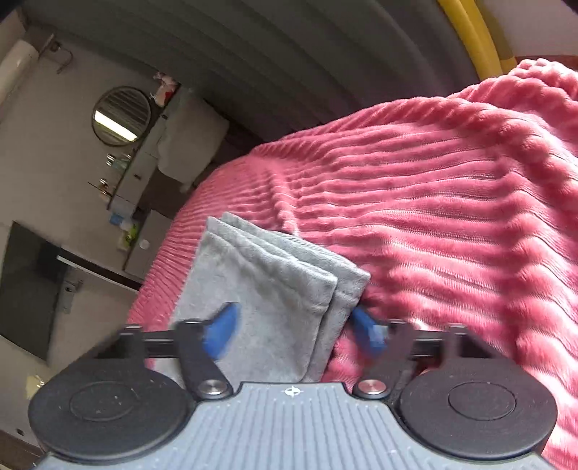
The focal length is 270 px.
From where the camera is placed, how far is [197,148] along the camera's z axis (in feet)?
4.17

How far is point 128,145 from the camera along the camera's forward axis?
1527mm

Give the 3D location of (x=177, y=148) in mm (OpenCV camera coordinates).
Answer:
(-572, -490, 1220)

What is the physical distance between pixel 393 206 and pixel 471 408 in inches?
5.10

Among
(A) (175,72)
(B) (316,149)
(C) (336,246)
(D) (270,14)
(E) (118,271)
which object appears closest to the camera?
(C) (336,246)

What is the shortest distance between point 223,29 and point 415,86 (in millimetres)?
762

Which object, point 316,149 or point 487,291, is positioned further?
point 316,149

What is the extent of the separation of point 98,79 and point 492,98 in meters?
2.23

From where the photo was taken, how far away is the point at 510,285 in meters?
0.09

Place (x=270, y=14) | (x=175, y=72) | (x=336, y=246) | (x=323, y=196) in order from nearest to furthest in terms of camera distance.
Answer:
(x=336, y=246) < (x=323, y=196) < (x=270, y=14) < (x=175, y=72)

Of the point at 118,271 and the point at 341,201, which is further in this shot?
the point at 118,271

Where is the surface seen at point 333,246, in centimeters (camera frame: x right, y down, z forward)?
(2.7, 0.0, 18.0)

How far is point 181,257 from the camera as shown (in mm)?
461

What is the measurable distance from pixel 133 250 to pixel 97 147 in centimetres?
82.9

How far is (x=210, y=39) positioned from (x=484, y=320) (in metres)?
1.30

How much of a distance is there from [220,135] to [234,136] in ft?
1.13

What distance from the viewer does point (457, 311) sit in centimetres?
10.1

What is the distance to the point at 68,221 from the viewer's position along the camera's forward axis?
1.46 metres

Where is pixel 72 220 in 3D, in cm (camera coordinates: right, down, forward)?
(-155.9, -18.2, 146.7)

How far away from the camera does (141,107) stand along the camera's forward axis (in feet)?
5.04

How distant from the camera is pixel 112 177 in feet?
5.07

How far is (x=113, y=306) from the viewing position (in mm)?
1767

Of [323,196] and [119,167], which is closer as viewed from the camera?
[323,196]
